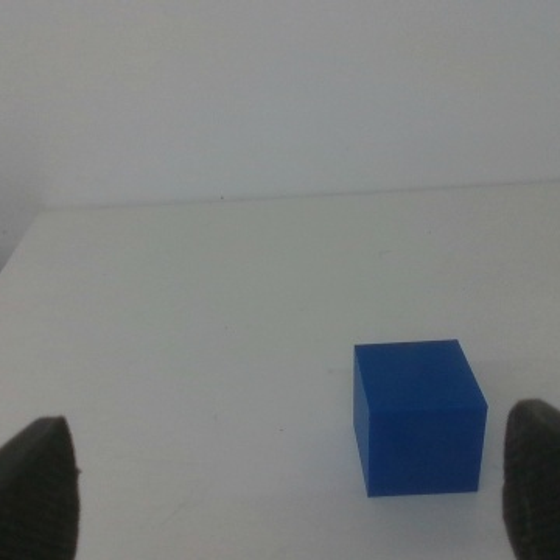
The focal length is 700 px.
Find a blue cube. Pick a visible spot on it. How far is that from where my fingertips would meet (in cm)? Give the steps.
Where the fingertips would meet: pixel (296, 462), depth ≈ 11.9 cm
Blue cube: pixel (417, 416), depth ≈ 29.4 cm
Ahead = object depth − fingertip depth = 29.4 − 11.9 = 17.5 cm
Right of the fingertips ≈ 5.6 cm
Down from the fingertips ≈ 2.6 cm
Total distance = √(ahead² + right² + down²) = √(17.5² + 5.6² + 2.6²) = 18.6 cm
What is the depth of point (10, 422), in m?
0.383
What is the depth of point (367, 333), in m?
0.439
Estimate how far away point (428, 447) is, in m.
0.304
